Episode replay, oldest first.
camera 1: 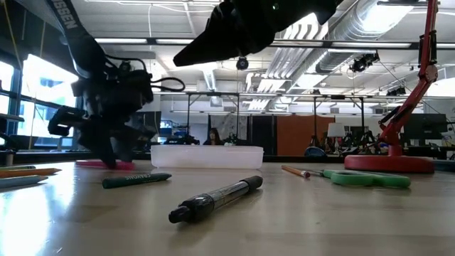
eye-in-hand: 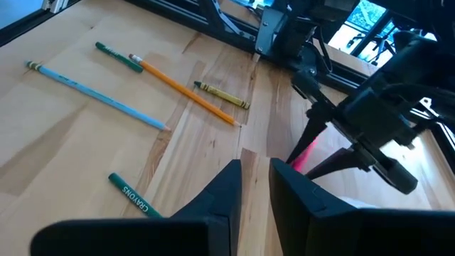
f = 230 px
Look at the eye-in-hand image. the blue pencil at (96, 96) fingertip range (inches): 9.4
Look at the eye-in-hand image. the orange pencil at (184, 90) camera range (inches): 12.6
